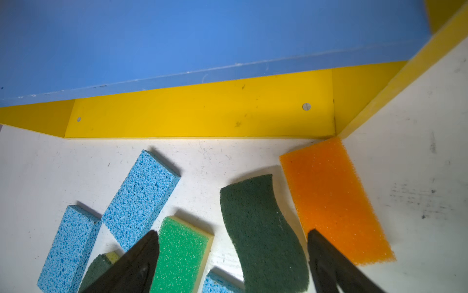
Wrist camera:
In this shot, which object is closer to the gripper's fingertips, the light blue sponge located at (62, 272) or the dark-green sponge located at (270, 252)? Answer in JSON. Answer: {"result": "dark-green sponge"}
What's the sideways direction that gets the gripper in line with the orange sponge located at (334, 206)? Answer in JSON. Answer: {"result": "right"}
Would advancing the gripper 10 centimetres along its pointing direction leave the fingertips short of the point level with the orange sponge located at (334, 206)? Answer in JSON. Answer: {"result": false}
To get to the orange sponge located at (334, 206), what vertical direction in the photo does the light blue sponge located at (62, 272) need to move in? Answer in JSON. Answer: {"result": "up"}
